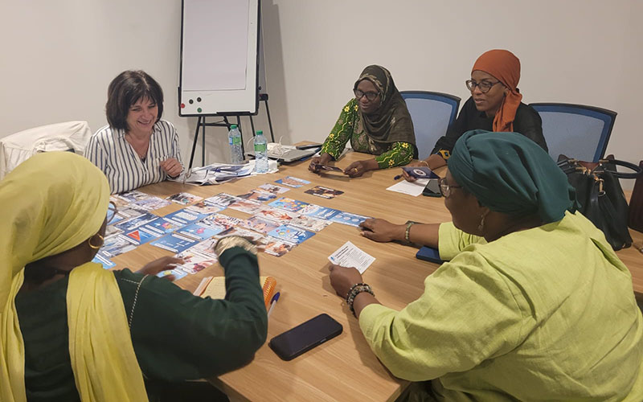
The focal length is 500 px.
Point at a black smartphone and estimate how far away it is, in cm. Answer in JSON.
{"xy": [305, 337], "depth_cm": 110.4}
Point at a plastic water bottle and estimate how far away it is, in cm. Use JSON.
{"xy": [260, 153], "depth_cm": 218.0}
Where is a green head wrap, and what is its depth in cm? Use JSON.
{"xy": [511, 174], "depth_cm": 96.8}
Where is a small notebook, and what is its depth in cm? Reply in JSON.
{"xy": [220, 288], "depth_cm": 123.2}
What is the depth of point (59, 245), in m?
0.929
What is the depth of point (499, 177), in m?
0.972
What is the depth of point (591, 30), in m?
2.376
